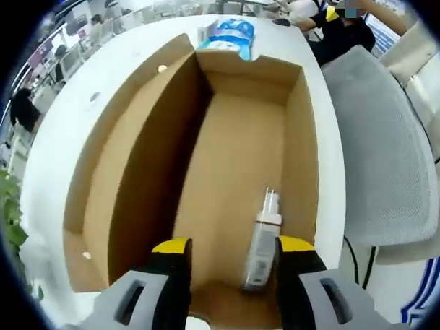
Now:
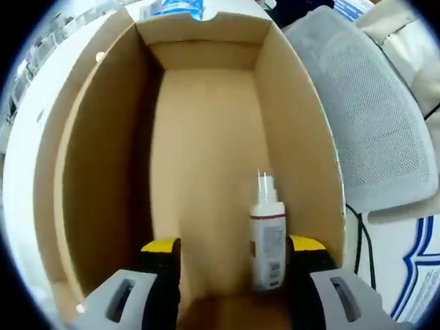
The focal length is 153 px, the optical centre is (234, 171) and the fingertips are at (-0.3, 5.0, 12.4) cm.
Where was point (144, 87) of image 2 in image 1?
[196, 105]
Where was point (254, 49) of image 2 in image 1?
[287, 89]
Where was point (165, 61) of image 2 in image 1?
[215, 86]
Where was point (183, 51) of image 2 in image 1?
[231, 81]
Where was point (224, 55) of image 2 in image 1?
[263, 90]
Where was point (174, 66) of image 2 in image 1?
[222, 91]
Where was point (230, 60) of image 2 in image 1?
[268, 95]
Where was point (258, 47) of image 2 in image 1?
[290, 88]
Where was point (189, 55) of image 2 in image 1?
[235, 86]
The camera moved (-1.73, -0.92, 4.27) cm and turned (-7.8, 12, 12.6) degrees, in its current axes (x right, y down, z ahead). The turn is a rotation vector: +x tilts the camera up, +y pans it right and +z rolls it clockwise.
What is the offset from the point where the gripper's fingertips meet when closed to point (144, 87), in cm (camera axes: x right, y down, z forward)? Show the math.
Match in image 1: (196, 105)
Lens distortion: too large to triangulate
Depth ≈ 13.8 cm
Right of the camera ≈ -10.6 cm
Down from the camera ≈ -10.0 cm
Offset = (right, down, depth) - fingertips = (-10.6, -10.0, 13.8) - (-0.3, 5.0, 12.4) = (-10.3, -15.0, 1.4) cm
Between the fingers? no
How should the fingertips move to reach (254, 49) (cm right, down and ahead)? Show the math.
Match in image 1: (287, 89)
Lens distortion: too large to triangulate
Depth ≈ 14.8 cm
Right of the camera ≈ 2.6 cm
Down from the camera ≈ -15.5 cm
Offset = (right, down, depth) - fingertips = (2.6, -15.5, 14.8) - (-0.3, 5.0, 12.4) = (2.9, -20.5, 2.4) cm
Between the fingers? no
